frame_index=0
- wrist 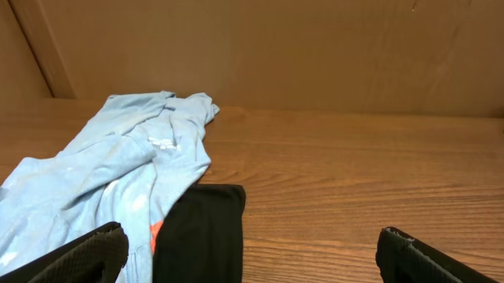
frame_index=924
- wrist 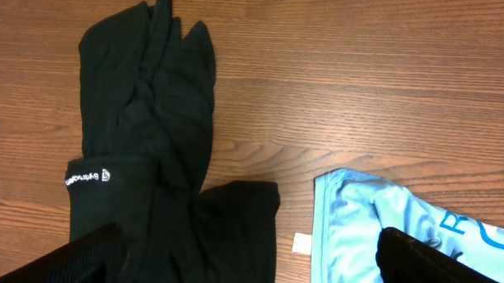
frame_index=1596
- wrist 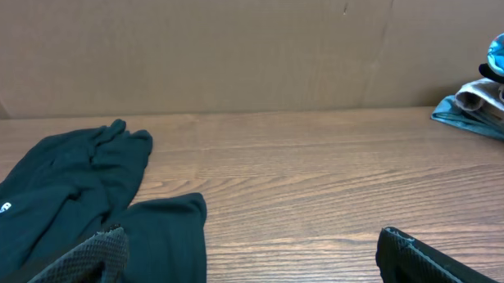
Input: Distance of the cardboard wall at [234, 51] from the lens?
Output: approx. 54.6 cm
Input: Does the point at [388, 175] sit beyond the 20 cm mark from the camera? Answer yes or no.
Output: yes
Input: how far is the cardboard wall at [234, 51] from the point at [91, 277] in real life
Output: approx. 51.9 cm
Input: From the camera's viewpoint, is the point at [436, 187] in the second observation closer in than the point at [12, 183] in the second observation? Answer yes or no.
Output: yes
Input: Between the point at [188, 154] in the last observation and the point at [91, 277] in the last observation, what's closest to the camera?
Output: the point at [91, 277] in the last observation
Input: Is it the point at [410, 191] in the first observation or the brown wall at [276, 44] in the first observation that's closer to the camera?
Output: the point at [410, 191] in the first observation
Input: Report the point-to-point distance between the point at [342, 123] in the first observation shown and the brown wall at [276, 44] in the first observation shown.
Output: approx. 21.2 cm
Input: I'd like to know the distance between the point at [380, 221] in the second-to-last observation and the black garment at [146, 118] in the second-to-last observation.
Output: approx. 33.5 cm
